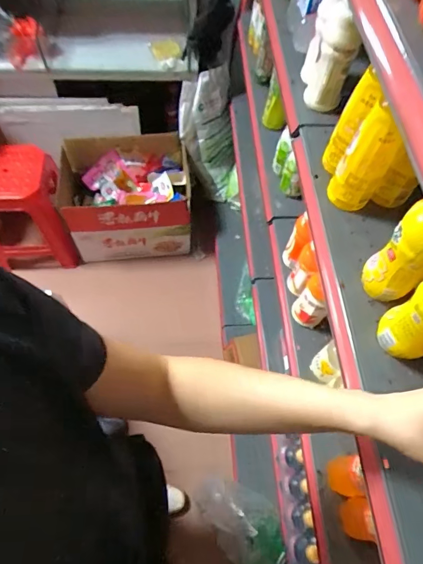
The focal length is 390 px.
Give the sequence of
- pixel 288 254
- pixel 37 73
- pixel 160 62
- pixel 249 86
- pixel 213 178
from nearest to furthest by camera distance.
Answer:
1. pixel 288 254
2. pixel 249 86
3. pixel 37 73
4. pixel 160 62
5. pixel 213 178

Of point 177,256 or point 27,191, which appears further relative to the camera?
point 177,256

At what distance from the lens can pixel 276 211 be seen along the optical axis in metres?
1.077

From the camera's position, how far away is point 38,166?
1.622 metres

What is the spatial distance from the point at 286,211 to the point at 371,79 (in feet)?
1.728

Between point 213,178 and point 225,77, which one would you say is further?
point 213,178

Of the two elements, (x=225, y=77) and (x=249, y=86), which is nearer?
(x=249, y=86)

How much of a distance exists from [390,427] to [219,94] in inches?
65.55

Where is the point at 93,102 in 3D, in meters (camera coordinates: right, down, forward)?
(-0.503, -0.768, 1.666)

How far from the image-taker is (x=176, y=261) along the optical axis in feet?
6.489

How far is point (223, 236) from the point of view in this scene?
2003 mm

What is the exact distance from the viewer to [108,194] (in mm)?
1912

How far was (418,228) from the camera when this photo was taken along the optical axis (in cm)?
43.9

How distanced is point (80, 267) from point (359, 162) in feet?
5.151

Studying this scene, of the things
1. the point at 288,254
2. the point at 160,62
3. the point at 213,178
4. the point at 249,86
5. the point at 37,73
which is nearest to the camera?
the point at 288,254

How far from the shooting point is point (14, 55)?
1543 mm

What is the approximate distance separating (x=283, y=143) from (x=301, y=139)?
21.2 centimetres

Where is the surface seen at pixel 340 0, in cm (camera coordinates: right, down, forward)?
(20.3, -44.3, 61.4)

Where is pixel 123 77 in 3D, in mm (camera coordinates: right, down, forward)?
(-356, -833, 1586)

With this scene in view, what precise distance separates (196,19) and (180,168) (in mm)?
635

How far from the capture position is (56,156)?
1.828 meters

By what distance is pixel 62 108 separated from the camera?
1644 millimetres

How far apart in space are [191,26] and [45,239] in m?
1.091
